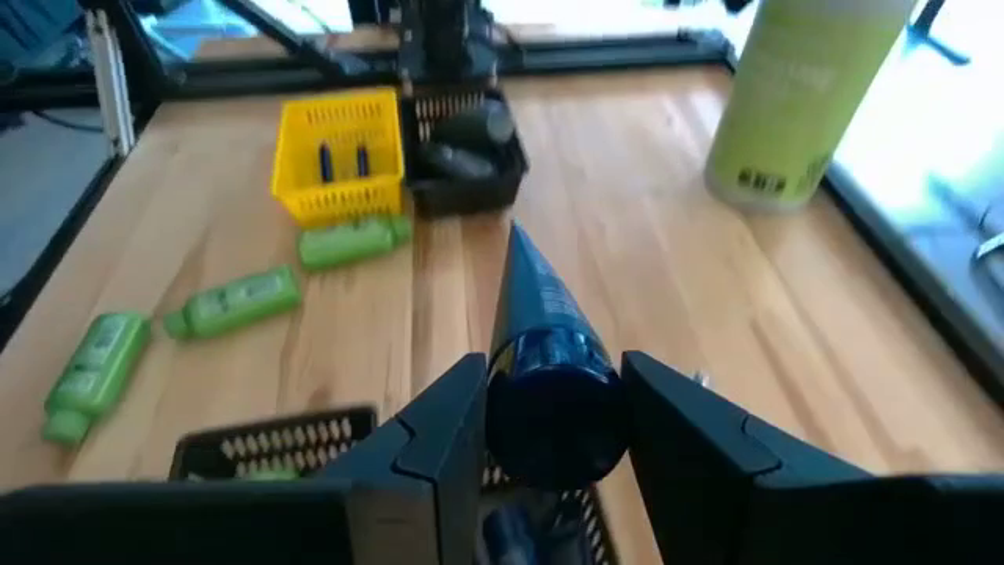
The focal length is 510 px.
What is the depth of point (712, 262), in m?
0.446
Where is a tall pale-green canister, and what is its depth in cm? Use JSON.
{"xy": [800, 94], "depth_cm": 39.6}
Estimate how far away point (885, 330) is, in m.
0.396
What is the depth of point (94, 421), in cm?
34.9
